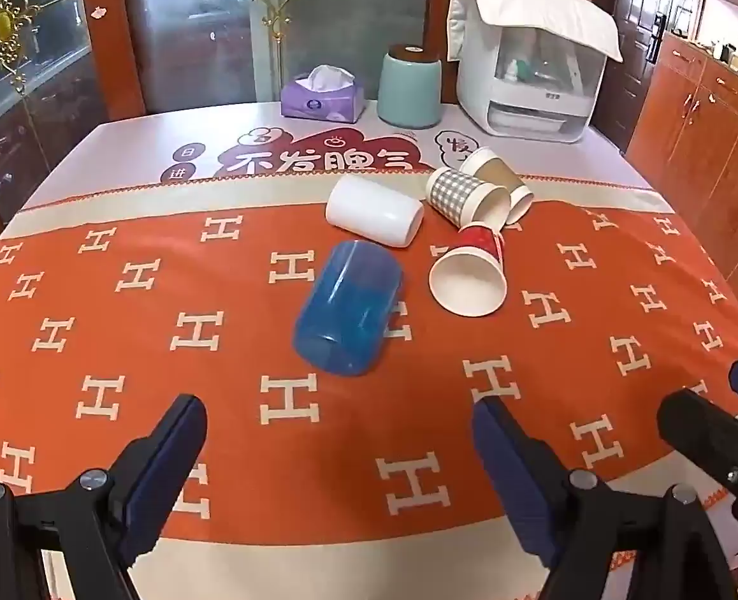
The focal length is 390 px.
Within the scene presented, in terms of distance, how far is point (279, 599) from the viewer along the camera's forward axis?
0.205 meters

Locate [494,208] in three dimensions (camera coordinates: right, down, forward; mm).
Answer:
(152, -108, 445)

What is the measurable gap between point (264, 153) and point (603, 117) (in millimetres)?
3433

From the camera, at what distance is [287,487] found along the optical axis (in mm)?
262

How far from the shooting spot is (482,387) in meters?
0.329

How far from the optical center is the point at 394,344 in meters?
0.352

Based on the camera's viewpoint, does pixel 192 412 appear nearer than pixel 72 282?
Yes

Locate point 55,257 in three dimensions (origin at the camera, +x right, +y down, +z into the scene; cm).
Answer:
(-40.8, -5.3, 38.8)

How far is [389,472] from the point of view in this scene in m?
0.277

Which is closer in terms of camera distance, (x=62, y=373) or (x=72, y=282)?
(x=62, y=373)

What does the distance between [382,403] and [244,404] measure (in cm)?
11.4

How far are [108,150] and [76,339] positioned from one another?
44.6 centimetres

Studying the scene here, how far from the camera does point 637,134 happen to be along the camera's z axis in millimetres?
1916

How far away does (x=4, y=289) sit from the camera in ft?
1.137

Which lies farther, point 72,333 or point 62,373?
point 72,333

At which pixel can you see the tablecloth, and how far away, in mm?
(97, 297), 356 mm

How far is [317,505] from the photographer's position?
25.5 centimetres

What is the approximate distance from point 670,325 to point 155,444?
529 millimetres
